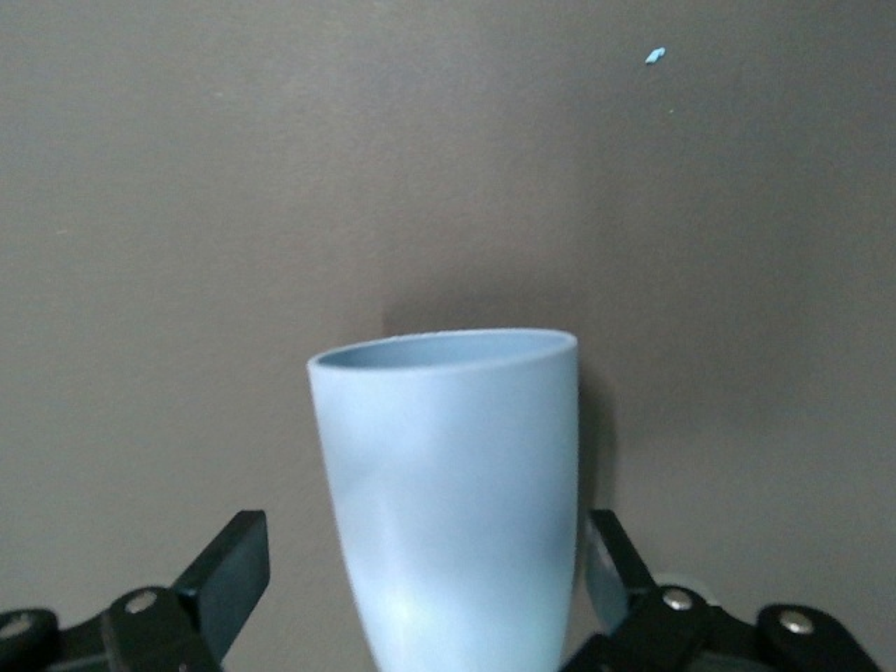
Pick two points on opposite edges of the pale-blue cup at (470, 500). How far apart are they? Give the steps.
Actual size ≈ 7.4 cm
Edges: (332, 500), (576, 500)
Size in the image = 576 - 332 = 244 px
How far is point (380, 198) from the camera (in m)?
0.203
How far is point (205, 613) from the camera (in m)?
0.114
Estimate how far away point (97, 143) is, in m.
0.215
